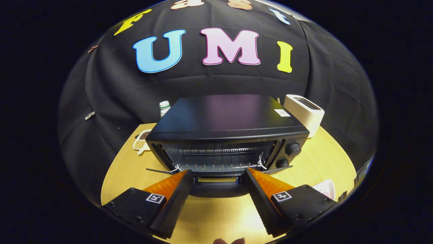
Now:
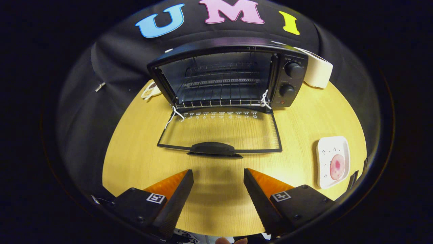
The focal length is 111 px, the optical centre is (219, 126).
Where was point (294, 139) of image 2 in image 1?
hidden
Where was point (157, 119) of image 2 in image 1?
[154, 181]
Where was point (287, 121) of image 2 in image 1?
hidden
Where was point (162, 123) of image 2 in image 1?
hidden
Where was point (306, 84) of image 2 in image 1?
hidden
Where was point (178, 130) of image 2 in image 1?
hidden
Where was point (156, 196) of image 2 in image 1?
on the gripper
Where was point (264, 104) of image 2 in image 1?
hidden
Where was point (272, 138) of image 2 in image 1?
hidden
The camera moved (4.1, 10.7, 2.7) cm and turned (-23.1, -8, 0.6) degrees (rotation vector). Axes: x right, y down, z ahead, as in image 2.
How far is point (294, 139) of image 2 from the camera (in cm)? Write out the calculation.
Same point in image 1: hidden, so can't triangulate
Depth ≈ 23.3 cm
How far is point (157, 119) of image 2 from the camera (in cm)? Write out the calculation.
Same point in image 1: (154, 181)
Lens distortion: too large to triangulate
Depth ≈ 33.9 cm
